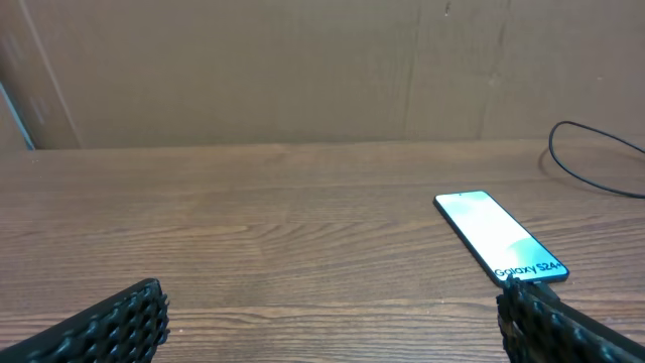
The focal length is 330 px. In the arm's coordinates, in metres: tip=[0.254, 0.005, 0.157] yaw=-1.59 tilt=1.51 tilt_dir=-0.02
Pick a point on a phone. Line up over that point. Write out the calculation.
Phone: pixel (505, 247)
Going straight down, the gripper lands: below the image
Gap right in the image ≈ 0.195 m
Gap up in the image ≈ 0.202 m
Image right, in the arm's axes = (cos(yaw), sin(yaw)) = (cos(-1.59), sin(-1.59)) = (-0.019, -1.000)
Image up, in the arm's axes = (-sin(yaw), cos(yaw)) = (1.000, -0.019)
Move = gap right × image right + gap up × image up = 0.195 × (-0.019, -1.000) + 0.202 × (1.000, -0.019) = (0.198, -0.199) m
New position = tip + move = (0.254, 0.005) + (0.198, -0.199) = (0.452, -0.194) m
Distance to move = √(0.198² + (-0.199)²) = 0.281 m
Lined up before moving (within 0.02 m)? 0.281 ≥ 0.02, so no
